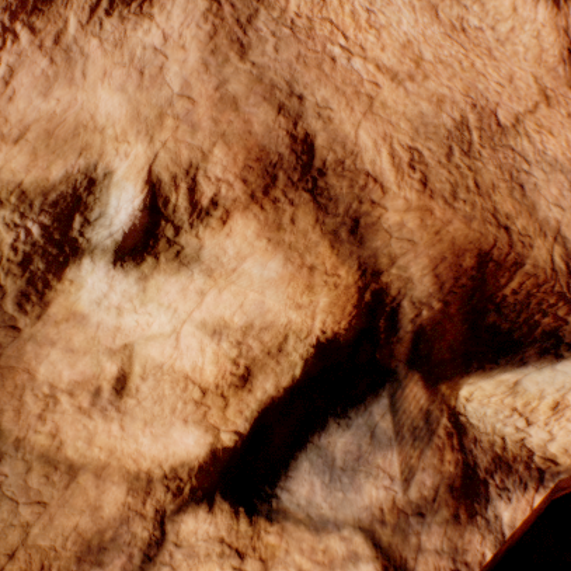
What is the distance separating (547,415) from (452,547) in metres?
0.98

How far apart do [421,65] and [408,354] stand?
1.59m

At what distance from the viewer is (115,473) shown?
2.09 meters

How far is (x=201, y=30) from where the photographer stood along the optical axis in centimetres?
196

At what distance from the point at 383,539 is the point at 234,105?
236 centimetres

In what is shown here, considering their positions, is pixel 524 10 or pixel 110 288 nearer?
pixel 110 288

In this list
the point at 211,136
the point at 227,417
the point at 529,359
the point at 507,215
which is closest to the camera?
the point at 211,136

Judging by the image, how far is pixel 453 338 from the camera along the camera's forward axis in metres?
2.69

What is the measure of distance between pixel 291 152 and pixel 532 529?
4.46 metres

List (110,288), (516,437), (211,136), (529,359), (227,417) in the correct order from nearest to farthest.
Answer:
(211,136)
(110,288)
(227,417)
(529,359)
(516,437)

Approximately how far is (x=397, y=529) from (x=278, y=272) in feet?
5.24

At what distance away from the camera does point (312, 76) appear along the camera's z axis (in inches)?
86.8

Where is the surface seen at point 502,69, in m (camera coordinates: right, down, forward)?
(1.31, -1.33, 2.99)

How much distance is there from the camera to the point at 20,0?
1770 mm

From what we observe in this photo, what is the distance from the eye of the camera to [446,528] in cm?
278

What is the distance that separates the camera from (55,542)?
194 centimetres

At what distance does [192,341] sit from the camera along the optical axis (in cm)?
223

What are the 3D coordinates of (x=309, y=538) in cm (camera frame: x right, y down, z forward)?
(11, 131, 235)

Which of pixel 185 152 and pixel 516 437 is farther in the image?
pixel 516 437

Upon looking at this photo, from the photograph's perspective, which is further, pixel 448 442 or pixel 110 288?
pixel 448 442

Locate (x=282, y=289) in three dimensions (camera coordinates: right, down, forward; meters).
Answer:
(-0.03, 0.02, 2.32)

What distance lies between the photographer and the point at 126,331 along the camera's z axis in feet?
7.06

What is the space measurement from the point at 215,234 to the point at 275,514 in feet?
4.80
